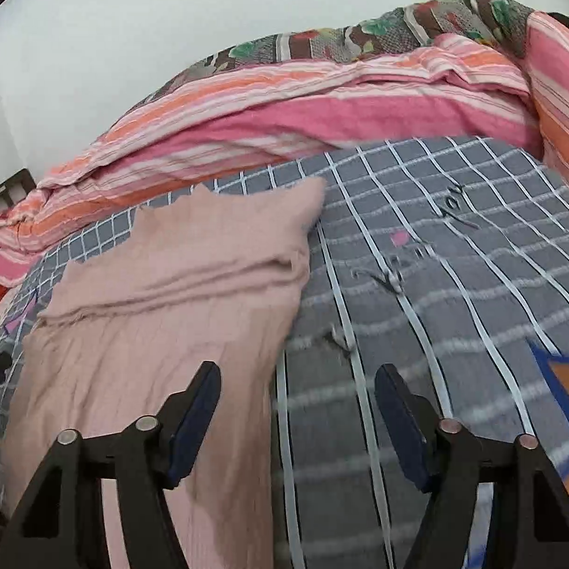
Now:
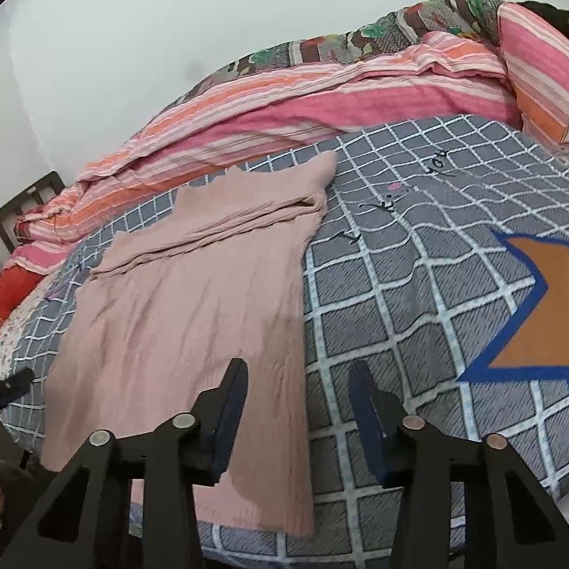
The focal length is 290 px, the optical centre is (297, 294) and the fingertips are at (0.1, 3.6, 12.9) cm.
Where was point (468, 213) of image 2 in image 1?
[502, 309]
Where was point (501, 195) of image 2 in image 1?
[536, 269]
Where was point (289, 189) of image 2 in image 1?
[260, 238]
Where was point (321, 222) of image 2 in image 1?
[301, 295]
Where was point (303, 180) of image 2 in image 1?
[281, 225]
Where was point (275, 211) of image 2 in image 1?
[241, 274]
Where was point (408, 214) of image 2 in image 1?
[426, 313]
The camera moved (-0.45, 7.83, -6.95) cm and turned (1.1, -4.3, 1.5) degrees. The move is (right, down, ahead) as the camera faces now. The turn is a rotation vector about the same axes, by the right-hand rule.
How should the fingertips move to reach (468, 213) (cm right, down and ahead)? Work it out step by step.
Same point in image 1: (502, 309)
Lens distortion: too large to triangulate
Depth: about 21.2 cm
Right of the camera: about 14.8 cm
Down from the camera: about -7.0 cm
Offset = (right, down, depth) - fingertips = (14.8, -7.0, 21.2) - (0.1, 3.6, 12.9) = (14.7, -10.6, 8.3) cm
Between the fingers? no
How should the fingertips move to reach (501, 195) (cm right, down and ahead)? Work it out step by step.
Same point in image 1: (536, 269)
Lens distortion: too large to triangulate
Depth: about 22.3 cm
Right of the camera: about 20.3 cm
Down from the camera: about -9.8 cm
Offset = (right, down, depth) - fingertips = (20.3, -9.8, 22.3) - (0.1, 3.6, 12.9) = (20.2, -13.4, 9.4) cm
Between the fingers? no
